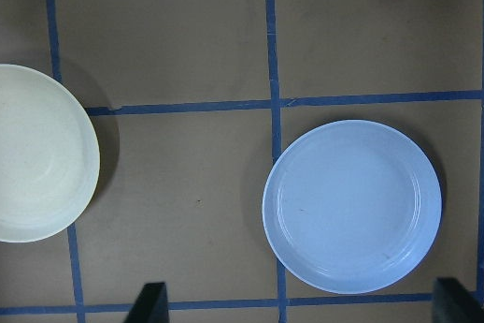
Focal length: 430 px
> What's the sideways correction so the jaws line up with the light blue plate @ x=353, y=206? Reply in plain English.
Roughly 0.088 meters to the right for the light blue plate @ x=353, y=206.
> How far from the camera would you say the light blue plate @ x=353, y=206 is? Reply in plain English.
The depth is 0.499 meters.
